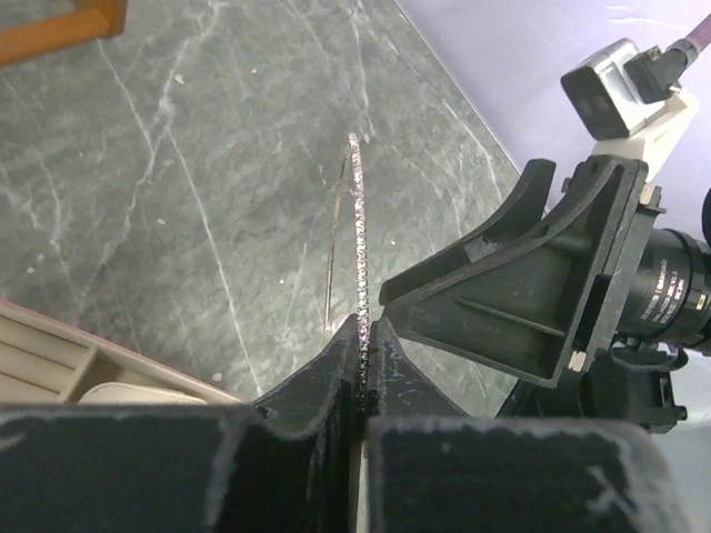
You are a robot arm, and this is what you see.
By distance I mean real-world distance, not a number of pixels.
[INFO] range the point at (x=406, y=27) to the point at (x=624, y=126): 493 millimeters
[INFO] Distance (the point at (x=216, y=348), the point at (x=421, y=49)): 478 millimeters
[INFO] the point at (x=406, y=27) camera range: 634 millimeters
